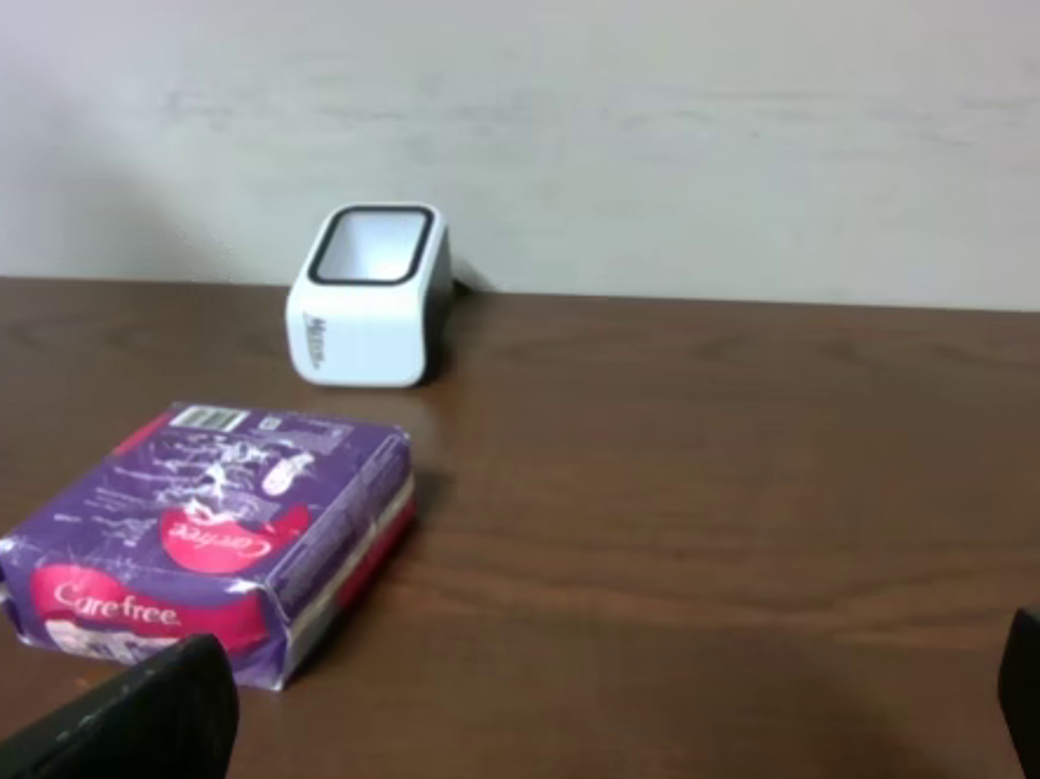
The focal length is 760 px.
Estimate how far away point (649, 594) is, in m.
0.332
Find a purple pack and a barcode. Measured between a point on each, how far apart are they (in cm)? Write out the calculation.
Purple pack: at (219, 536), depth ≈ 28.1 cm
Barcode: at (214, 418), depth ≈ 35.0 cm
Gap across the image ≈ 5.7 cm
Depth gap = 35.0 - 28.1 = 6.9 cm
Straight-line distance = sqrt(gap across the image^2 + depth gap^2) = sqrt(5.7^2 + 6.9^2) = 8.9 cm
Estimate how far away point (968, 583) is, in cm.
33.5
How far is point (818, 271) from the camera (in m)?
0.585
